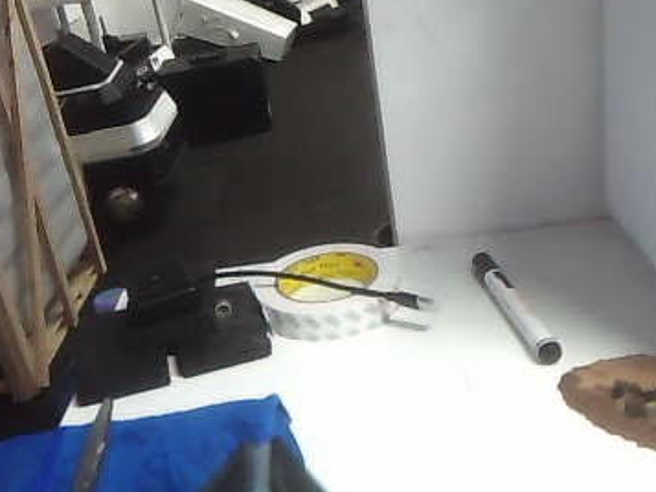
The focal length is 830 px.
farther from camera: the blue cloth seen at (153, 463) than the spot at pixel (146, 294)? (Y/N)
N

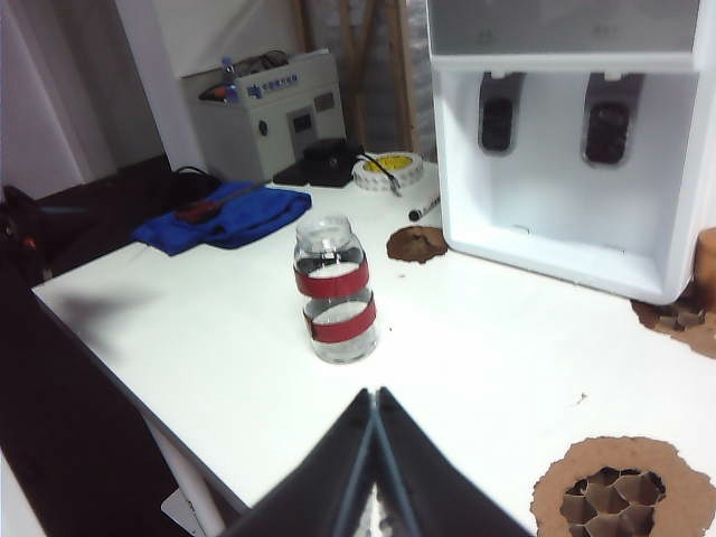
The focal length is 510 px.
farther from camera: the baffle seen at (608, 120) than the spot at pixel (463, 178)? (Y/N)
N

